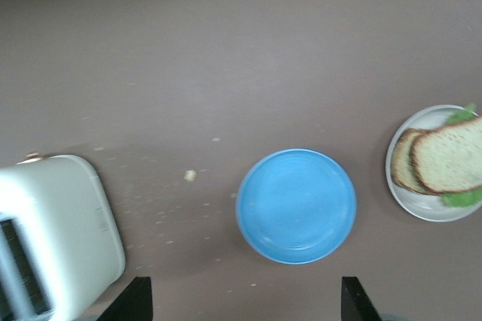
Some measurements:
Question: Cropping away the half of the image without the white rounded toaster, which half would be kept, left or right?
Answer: left

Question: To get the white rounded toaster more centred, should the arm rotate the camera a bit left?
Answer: yes

